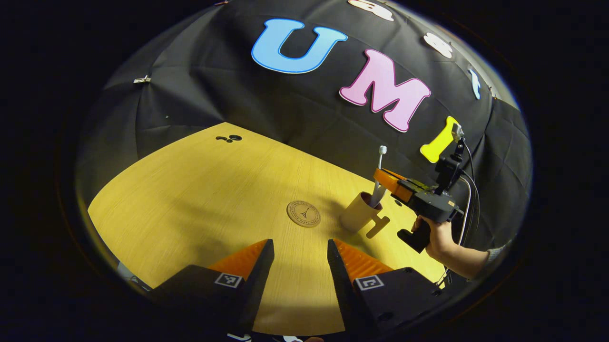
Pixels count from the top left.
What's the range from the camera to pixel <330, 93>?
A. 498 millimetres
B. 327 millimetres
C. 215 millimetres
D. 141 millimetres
A

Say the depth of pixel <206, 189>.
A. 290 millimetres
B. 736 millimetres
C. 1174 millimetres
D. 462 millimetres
A

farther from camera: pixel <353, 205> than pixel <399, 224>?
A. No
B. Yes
A

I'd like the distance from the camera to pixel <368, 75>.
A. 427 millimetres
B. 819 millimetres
A

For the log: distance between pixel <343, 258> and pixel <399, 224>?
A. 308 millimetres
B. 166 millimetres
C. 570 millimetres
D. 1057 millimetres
C

